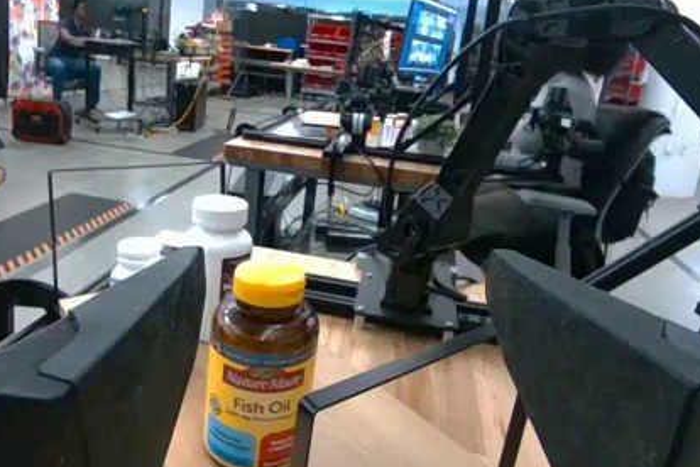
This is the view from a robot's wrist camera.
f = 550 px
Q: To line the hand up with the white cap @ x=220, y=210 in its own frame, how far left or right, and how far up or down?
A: 92 millimeters left, 142 millimeters down
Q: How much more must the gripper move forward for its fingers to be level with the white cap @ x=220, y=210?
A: roughly 366 millimeters
